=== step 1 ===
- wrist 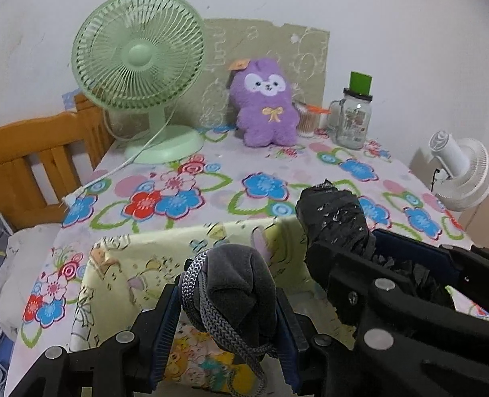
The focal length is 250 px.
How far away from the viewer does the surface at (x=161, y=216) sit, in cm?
Estimated at 33 centimetres.

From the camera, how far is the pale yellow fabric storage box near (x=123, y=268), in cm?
I'd estimate 16 centimetres.

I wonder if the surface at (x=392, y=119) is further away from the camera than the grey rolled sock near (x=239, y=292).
yes

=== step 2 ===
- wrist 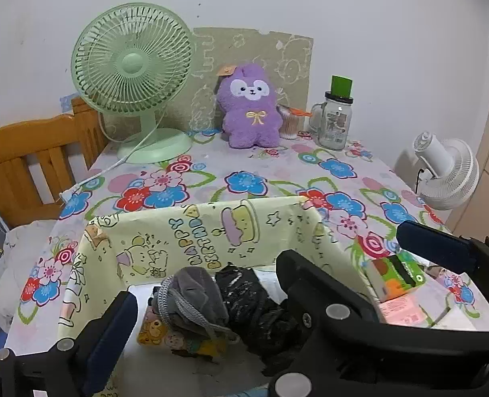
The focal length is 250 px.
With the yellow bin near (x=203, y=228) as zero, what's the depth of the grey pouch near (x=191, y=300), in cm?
That's about -6 centimetres.

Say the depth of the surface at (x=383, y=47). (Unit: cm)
58 centimetres from the camera.

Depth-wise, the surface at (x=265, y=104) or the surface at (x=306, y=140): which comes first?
I'd say the surface at (x=265, y=104).

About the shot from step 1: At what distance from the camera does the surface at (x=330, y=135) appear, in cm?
Its depth is about 59 centimetres.

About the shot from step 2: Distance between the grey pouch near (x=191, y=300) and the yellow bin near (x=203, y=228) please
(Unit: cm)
Roughly 8 centimetres.

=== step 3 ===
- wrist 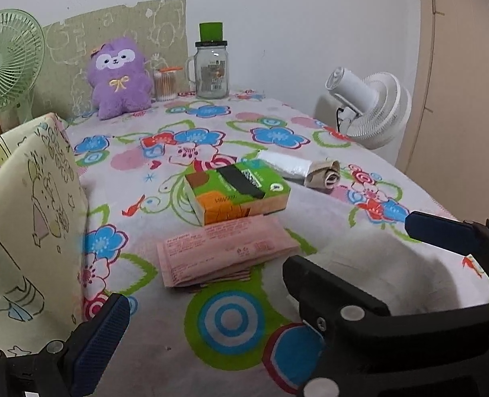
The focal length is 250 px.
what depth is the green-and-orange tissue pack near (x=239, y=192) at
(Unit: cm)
18 centimetres or so.

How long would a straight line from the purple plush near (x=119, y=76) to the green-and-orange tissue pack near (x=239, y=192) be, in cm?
Around 44 centimetres.

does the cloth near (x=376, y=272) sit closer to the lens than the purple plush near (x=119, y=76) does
yes

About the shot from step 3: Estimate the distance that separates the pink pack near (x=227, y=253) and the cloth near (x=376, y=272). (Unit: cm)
Just about 9 centimetres.

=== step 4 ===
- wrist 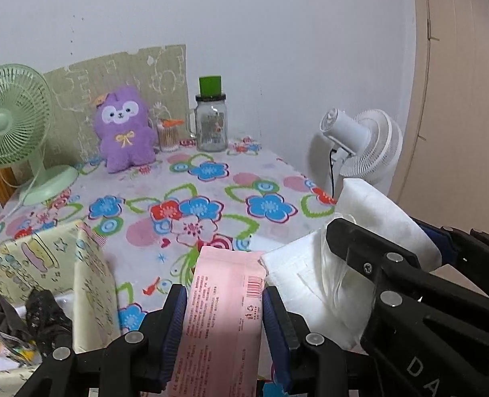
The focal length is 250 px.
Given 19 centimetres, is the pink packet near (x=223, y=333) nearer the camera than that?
yes

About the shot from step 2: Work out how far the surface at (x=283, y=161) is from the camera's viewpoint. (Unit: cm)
51 centimetres, roughly.

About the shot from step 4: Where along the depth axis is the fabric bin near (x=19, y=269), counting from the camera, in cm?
That's 17 centimetres.

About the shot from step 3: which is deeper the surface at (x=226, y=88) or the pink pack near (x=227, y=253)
The surface at (x=226, y=88) is further away.

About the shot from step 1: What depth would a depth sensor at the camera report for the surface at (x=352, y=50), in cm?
I'd say 54 centimetres.

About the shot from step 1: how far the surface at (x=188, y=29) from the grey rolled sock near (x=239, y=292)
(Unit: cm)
Straight line: 38 centimetres.

